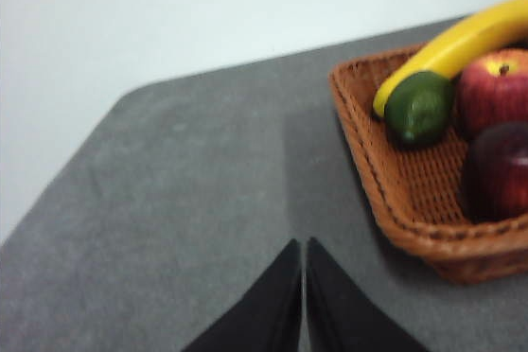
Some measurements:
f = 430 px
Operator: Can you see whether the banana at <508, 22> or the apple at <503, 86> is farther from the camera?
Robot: the banana
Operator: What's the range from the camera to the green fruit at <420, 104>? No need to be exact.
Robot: 35 cm
